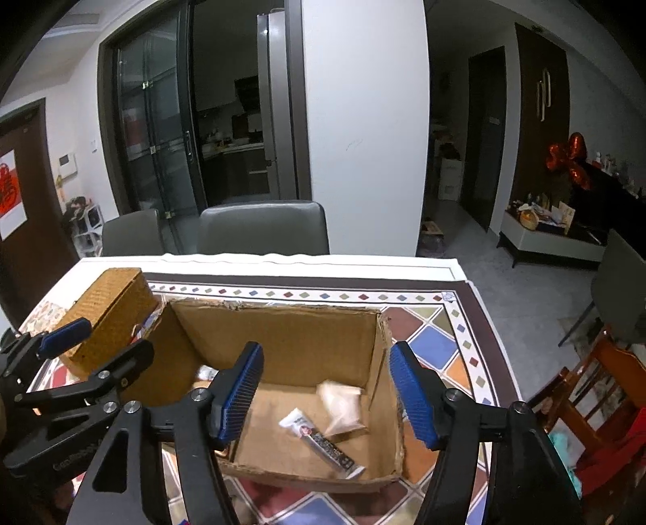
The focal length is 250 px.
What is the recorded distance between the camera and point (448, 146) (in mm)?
2732

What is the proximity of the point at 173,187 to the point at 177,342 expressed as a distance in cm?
161.5

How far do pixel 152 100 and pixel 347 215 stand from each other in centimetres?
153.1

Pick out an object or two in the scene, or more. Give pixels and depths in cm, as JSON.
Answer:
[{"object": "pale snack bag", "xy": [341, 406], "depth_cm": 25.0}, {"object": "slim dark bar", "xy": [323, 440], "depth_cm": 22.5}]

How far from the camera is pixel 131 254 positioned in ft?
2.386

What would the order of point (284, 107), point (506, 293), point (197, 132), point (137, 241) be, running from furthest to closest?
point (506, 293)
point (197, 132)
point (284, 107)
point (137, 241)

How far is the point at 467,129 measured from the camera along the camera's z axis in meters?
2.364

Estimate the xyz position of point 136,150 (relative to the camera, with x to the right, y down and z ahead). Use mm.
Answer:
(-1363, -916, 1218)

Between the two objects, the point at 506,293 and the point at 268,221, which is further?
the point at 506,293

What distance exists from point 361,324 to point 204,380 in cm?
21.7

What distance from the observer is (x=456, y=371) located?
311 millimetres

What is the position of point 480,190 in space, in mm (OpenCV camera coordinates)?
(1808, -1029, 2402)

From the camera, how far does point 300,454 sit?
23.2 centimetres

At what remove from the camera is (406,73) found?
2.685ft

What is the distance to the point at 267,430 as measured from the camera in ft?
0.840

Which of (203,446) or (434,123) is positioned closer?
(203,446)

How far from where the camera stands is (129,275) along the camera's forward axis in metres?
0.393

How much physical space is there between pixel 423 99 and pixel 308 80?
54.8cm
